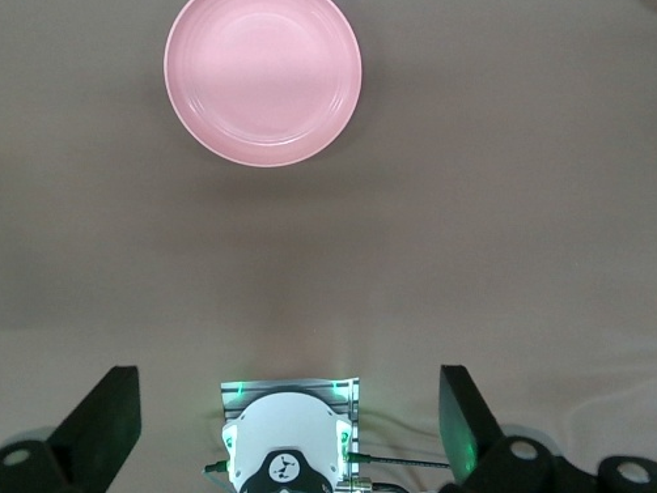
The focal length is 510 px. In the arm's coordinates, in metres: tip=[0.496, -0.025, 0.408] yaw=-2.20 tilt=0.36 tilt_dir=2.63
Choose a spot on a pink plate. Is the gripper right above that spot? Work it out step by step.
Pink plate: at (263, 68)
Spot straight below the gripper: (294, 76)
Gap right in the image ~ -0.031 m
Gap up in the image ~ 0.009 m
Image right, in the arm's axes = (cos(yaw), sin(yaw)) = (cos(-2.20), sin(-2.20)) = (-0.589, -0.808)
Image up, in the arm's axes = (-sin(yaw), cos(yaw)) = (0.808, -0.589)
Move = gap right * image right + gap up * image up = -0.031 * (-0.589, -0.808) + 0.009 * (0.808, -0.589) = (0.026, 0.020) m
Target = tip + move = (0.496, -0.025) + (0.026, 0.020) = (0.522, -0.005) m
Length of the move = sqrt(0.026**2 + 0.020**2) = 0.033 m
Lined up (within 0.02 m)? 0.033 >= 0.02, so no
